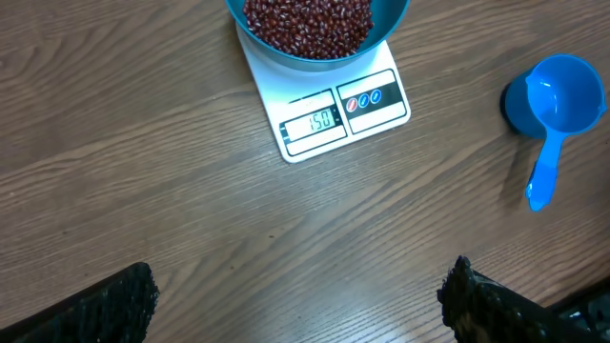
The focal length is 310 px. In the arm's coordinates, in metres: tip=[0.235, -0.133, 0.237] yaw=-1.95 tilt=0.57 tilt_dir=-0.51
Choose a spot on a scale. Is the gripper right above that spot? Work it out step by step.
Scale: at (331, 108)
Where the gripper would land: (285, 228)
Error right in the image ≈ 0.047 m
Error up in the image ≈ 0.131 m
Image right, in the arm's axes = (cos(yaw), sin(yaw)) = (cos(-1.95), sin(-1.95)) = (-0.370, -0.929)
Image up, in the arm's axes = (-sin(yaw), cos(yaw)) = (0.929, -0.370)
Move = error right * image right + error up * image up = 0.047 * (-0.370, -0.929) + 0.131 * (0.929, -0.370) = (0.104, -0.092) m
New position = tip + move = (0.235, -0.133) + (0.104, -0.092) = (0.339, -0.225) m
Length of the move = sqrt(0.104^2 + (-0.092)^2) = 0.139 m
Lined up (within 0.02 m)? 0.139 >= 0.02, so no
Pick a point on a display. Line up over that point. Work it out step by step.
Display: at (316, 122)
Where the gripper would land: (285, 228)
Error right in the image ≈ 0.032 m
Error up in the image ≈ 0.115 m
Image right, in the arm's axes = (cos(yaw), sin(yaw)) = (cos(-1.95), sin(-1.95)) = (-0.370, -0.929)
Image up, in the arm's axes = (-sin(yaw), cos(yaw)) = (0.929, -0.370)
Move = error right * image right + error up * image up = 0.032 * (-0.370, -0.929) + 0.115 * (0.929, -0.370) = (0.095, -0.072) m
New position = tip + move = (0.235, -0.133) + (0.095, -0.072) = (0.330, -0.205) m
Length of the move = sqrt(0.095^2 + (-0.072)^2) = 0.119 m
Lined up before moving (within 0.02 m)? 0.119 >= 0.02, so no
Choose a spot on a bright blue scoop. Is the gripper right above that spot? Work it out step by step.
Bright blue scoop: at (556, 95)
Where the gripper would land: (285, 228)
Error right in the image ≈ 0.322 m
Error up in the image ≈ 0.159 m
Image right, in the arm's axes = (cos(yaw), sin(yaw)) = (cos(-1.95), sin(-1.95)) = (-0.370, -0.929)
Image up, in the arm's axes = (-sin(yaw), cos(yaw)) = (0.929, -0.370)
Move = error right * image right + error up * image up = 0.322 * (-0.370, -0.929) + 0.159 * (0.929, -0.370) = (0.029, -0.358) m
New position = tip + move = (0.235, -0.133) + (0.029, -0.358) = (0.264, -0.491) m
Length of the move = sqrt(0.029^2 + (-0.358)^2) = 0.359 m
Lined up (within 0.02 m)? 0.359 >= 0.02, so no
